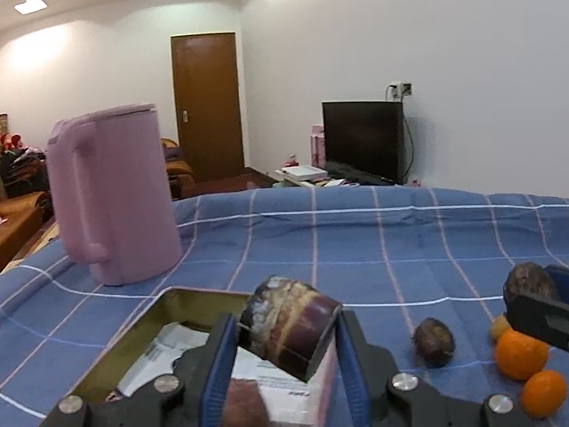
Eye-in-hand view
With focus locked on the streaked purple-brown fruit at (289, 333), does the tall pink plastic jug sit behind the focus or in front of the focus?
behind the focus
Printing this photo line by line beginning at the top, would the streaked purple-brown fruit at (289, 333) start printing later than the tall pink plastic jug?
yes
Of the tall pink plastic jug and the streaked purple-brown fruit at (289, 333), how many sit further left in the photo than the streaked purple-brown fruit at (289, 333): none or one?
one
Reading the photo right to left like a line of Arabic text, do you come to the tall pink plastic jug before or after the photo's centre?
after
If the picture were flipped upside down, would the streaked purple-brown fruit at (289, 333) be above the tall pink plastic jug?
yes
